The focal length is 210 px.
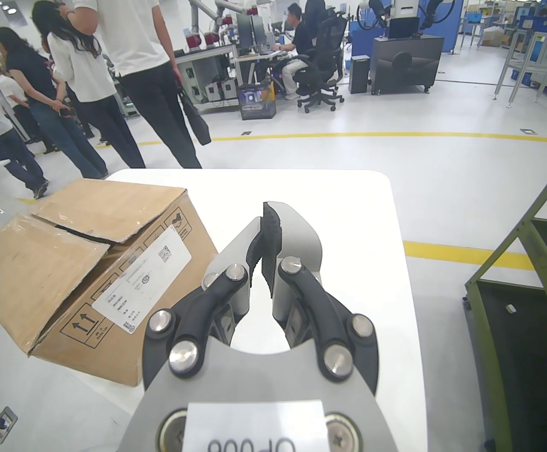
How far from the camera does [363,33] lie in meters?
3.081

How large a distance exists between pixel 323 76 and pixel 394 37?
1.287 meters

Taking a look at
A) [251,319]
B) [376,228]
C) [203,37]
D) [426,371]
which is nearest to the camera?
[251,319]

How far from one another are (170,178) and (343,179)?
0.551m

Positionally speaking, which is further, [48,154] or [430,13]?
[48,154]

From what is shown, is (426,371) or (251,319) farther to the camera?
(426,371)

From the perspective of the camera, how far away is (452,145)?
5.572 feet

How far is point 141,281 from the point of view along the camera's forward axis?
259 millimetres

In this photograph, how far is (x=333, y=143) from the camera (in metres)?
2.025

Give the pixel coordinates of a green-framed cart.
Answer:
(505, 308)

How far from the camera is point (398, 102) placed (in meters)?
2.530

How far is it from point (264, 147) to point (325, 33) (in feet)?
4.989

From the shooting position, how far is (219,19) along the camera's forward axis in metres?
2.864

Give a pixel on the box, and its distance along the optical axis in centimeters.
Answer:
[64,265], 22.6 centimeters

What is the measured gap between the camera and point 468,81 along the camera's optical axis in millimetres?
2787

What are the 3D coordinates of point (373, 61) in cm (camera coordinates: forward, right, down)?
(276.9, 156.6, -224.5)

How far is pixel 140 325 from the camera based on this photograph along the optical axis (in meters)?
0.267

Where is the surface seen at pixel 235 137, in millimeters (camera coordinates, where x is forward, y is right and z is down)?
(2486, -362, -987)

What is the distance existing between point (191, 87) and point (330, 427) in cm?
414.3
